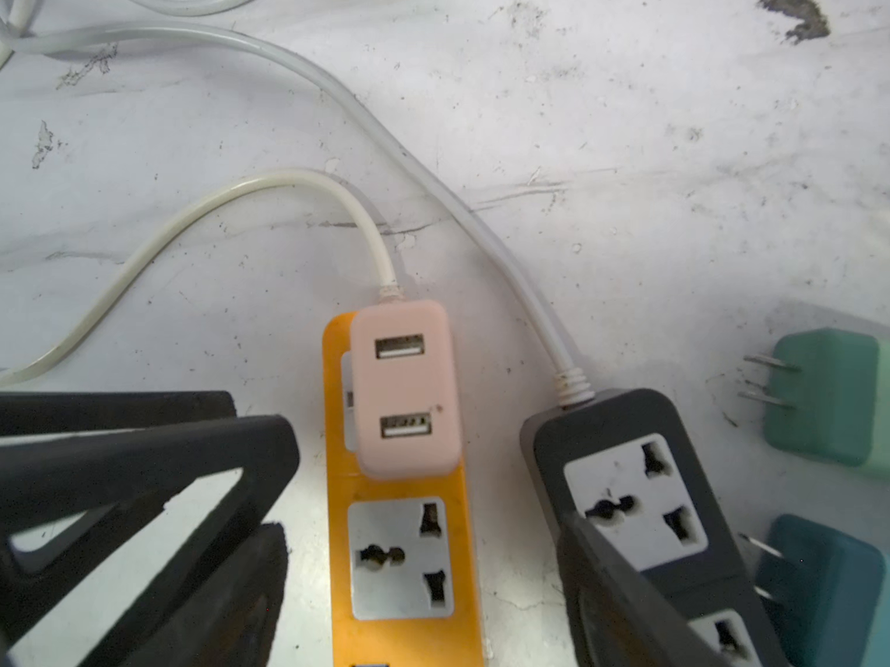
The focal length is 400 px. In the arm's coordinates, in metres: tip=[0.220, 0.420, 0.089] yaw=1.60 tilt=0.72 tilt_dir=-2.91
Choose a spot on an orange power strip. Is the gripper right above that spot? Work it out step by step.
Orange power strip: at (411, 645)
Spot straight below the gripper: (435, 504)
Offset right in the image: about -0.008 m
Offset up in the image: about -0.040 m
Image right, in the arm's axes = (cos(yaw), sin(yaw)) = (cos(1.60), sin(1.60)) = (-0.029, 1.000)
Image up, in the arm's axes = (-sin(yaw), cos(yaw)) = (-1.000, -0.029)
Move = offset right * image right + offset up * image up = -0.008 * (-0.029, 1.000) + (-0.040) * (-1.000, -0.029) = (0.040, -0.007) m
Target = tip + move = (0.220, 0.420) + (0.040, -0.007) = (0.260, 0.413) m
Distance to move = sqrt(0.040^2 + (-0.007)^2) = 0.041 m
Lined up (within 0.02 m)? 0.041 >= 0.02, so no
